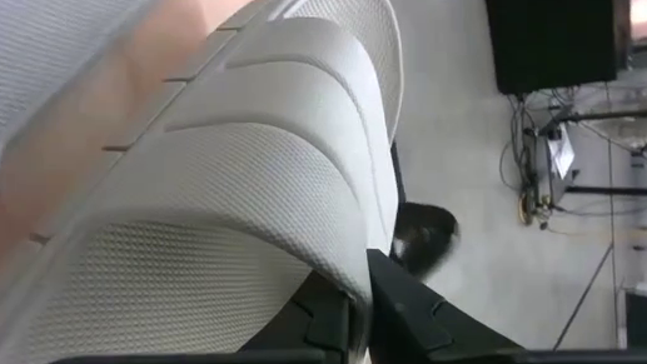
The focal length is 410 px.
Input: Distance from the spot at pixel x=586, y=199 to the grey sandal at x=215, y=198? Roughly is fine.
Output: 3.7 metres
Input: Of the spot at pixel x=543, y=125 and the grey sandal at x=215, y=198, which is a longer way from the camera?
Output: the spot at pixel x=543, y=125
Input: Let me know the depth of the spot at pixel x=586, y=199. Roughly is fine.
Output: 3.1 metres
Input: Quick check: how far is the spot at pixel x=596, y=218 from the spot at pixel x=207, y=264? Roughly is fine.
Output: 4.1 metres
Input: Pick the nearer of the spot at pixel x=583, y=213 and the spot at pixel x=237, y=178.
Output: the spot at pixel x=237, y=178
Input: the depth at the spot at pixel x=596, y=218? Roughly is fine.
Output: 3.5 metres
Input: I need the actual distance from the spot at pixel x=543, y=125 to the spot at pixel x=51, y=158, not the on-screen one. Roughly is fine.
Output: 3.0 metres
